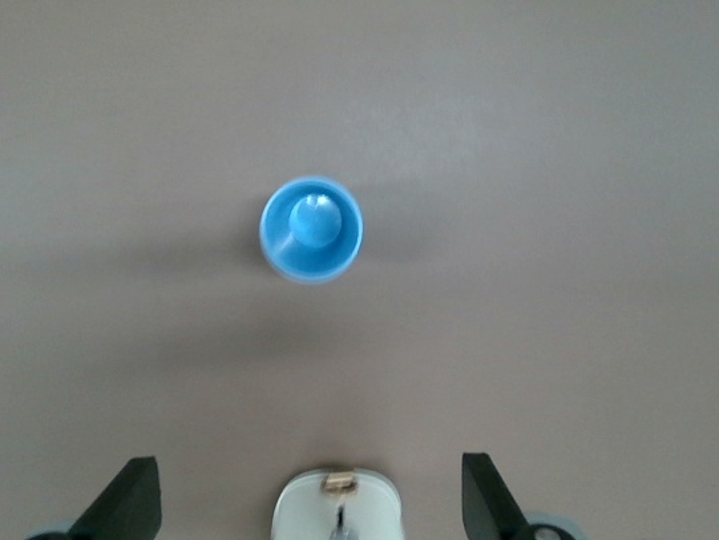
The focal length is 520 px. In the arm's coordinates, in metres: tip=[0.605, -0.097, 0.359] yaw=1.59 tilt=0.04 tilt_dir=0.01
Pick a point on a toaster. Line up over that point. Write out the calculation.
Toaster: at (339, 534)
Going straight down, the gripper lands at: (330, 280)
Error right in the picture ≈ 0.007 m
Error up in the picture ≈ -0.219 m
Picture right, in the arm's axes = (cos(yaw), sin(yaw)) = (cos(1.59), sin(1.59)) = (-0.019, 1.000)
Picture up, in the arm's axes = (-sin(yaw), cos(yaw)) = (-1.000, -0.019)
Move = error right × picture right + error up × picture up = 0.007 × (-0.019, 1.000) + (-0.219) × (-1.000, -0.019) = (0.219, 0.011) m
Target = tip + move = (0.605, -0.097) + (0.219, 0.011) = (0.824, -0.086) m
Length of the move = √(0.219² + 0.011²) = 0.219 m
Already lined up (within 0.02 m)? 0.219 ≥ 0.02, so no
